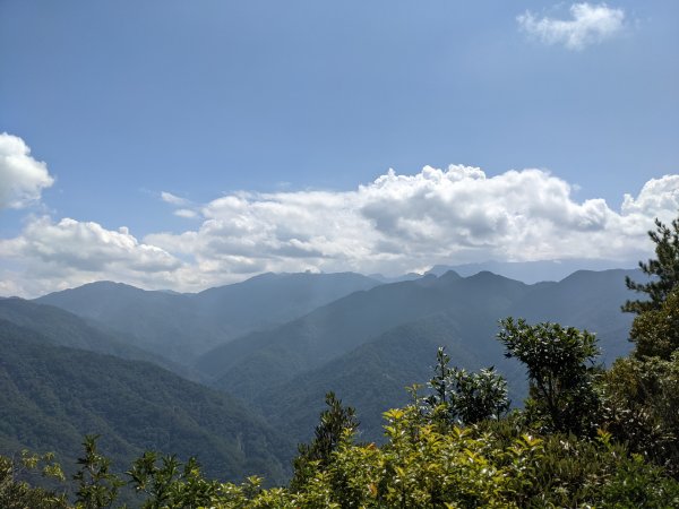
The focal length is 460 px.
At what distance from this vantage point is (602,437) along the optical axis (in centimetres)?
1012

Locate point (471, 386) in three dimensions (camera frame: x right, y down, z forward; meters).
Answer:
(4.95, 4.95, 17.17)

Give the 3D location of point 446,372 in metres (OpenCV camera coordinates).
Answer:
(4.21, 4.66, 18.00)

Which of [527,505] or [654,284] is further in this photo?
[654,284]

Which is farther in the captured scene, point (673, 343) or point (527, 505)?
point (673, 343)

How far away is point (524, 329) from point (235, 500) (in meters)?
9.69

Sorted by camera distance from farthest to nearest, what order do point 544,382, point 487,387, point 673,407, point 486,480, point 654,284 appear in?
point 654,284, point 487,387, point 544,382, point 673,407, point 486,480

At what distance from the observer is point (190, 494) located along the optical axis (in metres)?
9.52

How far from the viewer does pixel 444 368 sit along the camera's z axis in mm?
18109

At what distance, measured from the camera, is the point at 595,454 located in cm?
892

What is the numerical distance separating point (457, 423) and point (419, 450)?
7.62 meters

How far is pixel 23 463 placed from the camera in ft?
139

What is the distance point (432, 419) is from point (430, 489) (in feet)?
24.2

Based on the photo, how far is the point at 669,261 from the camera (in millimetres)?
33156

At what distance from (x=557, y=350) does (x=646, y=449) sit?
3172 mm

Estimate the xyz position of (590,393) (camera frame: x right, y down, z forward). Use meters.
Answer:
(7.08, 3.91, 12.90)

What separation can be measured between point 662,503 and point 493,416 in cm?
1097

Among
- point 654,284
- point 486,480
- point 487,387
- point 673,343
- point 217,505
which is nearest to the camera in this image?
point 486,480

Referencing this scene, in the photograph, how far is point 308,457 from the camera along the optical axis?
1532cm

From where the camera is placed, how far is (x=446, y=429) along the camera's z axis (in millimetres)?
12820

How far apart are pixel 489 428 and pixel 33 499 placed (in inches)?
1876

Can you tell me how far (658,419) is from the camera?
1173 cm

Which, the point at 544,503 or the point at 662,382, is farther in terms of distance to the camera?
the point at 662,382
